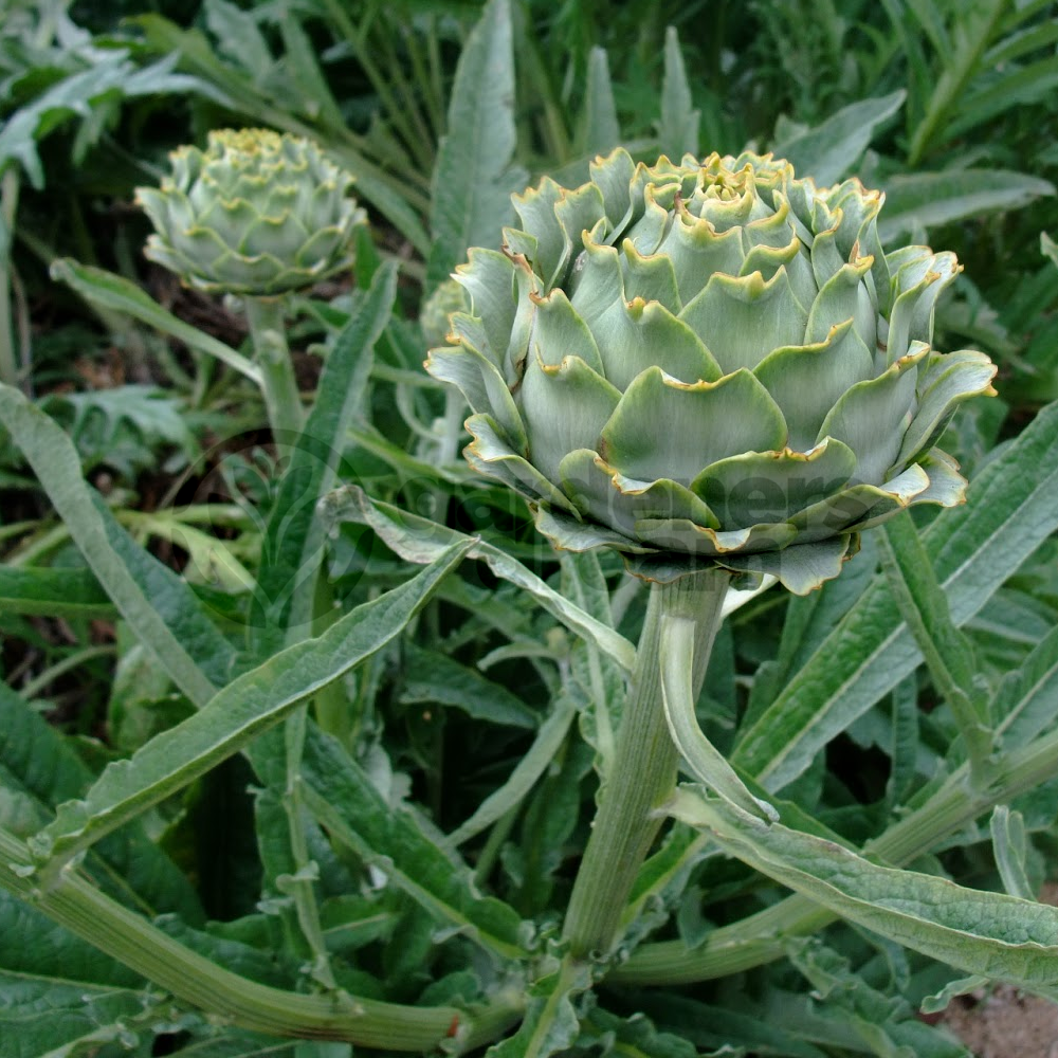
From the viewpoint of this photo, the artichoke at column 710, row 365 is thirty-two centimetres away.
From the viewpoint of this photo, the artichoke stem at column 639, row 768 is thirty-eight centimetres away.
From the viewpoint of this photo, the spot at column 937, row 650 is forty centimetres away.
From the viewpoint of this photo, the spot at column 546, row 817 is fifty centimetres away.
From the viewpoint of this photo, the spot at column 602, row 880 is forty-one centimetres away.
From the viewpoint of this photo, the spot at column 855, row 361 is thirty-three centimetres away.
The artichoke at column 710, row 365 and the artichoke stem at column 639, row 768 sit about ten centimetres from each other.
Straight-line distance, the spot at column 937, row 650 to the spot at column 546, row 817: fourteen centimetres.
